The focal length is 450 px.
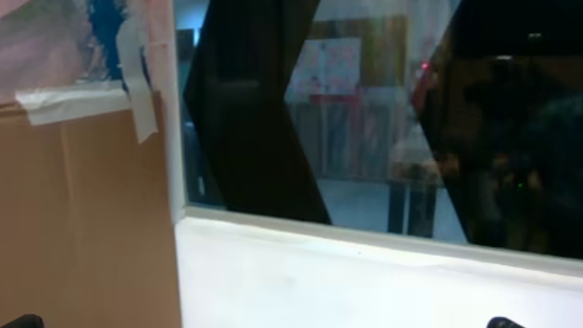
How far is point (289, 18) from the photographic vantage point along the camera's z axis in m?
0.738

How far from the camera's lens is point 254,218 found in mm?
824

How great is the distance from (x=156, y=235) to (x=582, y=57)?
27.29 inches

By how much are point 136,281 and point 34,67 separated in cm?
38.8

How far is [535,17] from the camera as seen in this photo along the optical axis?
0.602 m

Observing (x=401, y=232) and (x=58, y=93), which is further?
(x=401, y=232)

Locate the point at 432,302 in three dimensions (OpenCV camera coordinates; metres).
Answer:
(0.210, 0.208, 0.682)

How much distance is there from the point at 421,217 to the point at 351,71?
0.248 metres

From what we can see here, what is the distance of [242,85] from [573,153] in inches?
19.85

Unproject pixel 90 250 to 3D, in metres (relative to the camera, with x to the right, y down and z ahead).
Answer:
(-0.306, 0.132, 0.662)

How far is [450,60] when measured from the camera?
650mm

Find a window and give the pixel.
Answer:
(439,85)

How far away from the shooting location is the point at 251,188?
0.821 metres

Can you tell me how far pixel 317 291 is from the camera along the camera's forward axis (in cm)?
76.0

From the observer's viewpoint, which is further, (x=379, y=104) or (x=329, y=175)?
(x=329, y=175)

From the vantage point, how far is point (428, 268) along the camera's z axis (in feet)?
2.222

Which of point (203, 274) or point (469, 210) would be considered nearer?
point (469, 210)

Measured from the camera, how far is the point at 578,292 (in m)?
0.602
